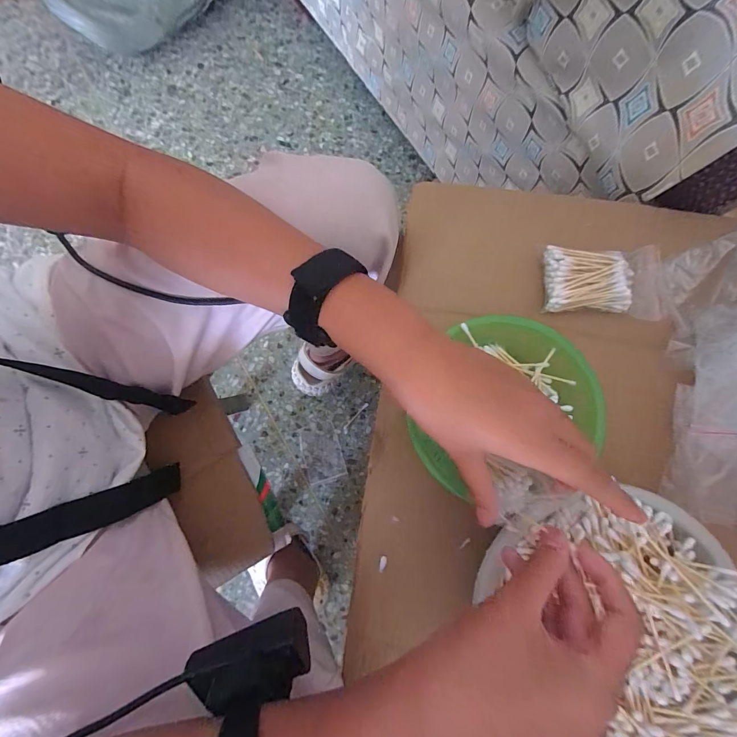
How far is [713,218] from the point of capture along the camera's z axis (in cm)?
38.1

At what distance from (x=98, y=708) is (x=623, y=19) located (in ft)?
2.337

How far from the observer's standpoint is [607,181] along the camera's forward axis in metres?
0.433

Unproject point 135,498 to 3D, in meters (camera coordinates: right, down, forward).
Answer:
(-0.222, 0.124, 0.354)

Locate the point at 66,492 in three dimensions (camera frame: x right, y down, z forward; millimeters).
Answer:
(-253, 104, 312)

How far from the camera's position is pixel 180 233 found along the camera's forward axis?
24.0cm

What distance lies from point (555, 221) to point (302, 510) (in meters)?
0.665

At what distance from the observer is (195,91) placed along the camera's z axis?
0.941 meters

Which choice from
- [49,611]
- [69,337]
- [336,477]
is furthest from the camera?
[336,477]

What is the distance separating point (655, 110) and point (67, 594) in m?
0.685

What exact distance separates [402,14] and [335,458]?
0.822 meters

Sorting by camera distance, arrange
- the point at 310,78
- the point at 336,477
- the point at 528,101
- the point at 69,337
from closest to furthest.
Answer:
1. the point at 69,337
2. the point at 528,101
3. the point at 336,477
4. the point at 310,78

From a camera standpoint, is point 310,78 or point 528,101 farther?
point 310,78

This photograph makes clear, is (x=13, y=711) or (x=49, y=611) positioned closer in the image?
(x=13, y=711)

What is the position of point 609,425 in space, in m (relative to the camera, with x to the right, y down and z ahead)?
(0.228, 0.054, 0.352)

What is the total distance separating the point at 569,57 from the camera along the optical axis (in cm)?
42.9

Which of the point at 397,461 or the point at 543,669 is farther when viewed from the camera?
the point at 397,461

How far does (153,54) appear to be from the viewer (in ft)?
3.066

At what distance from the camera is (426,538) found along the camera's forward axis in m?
0.331

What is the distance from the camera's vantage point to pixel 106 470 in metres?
0.349

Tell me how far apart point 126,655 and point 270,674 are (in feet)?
0.437

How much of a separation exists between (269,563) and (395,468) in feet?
1.117

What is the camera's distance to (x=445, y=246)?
415 mm
